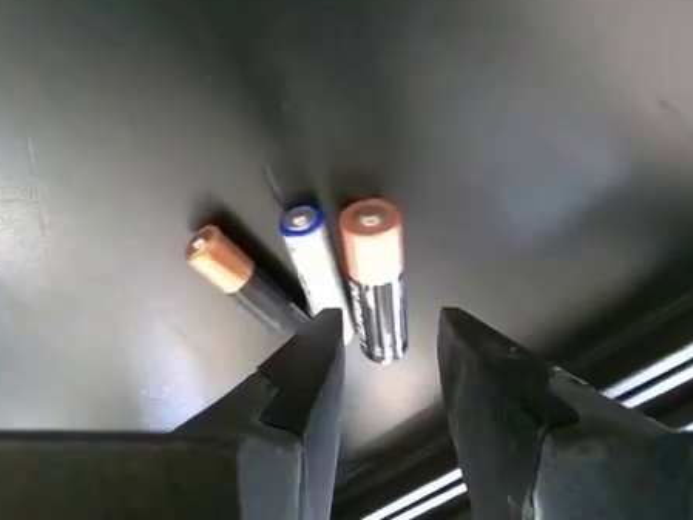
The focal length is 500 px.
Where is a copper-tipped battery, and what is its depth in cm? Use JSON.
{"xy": [371, 219], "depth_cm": 11.2}
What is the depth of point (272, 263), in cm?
12.9
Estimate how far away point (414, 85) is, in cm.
10.1
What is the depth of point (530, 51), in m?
0.098
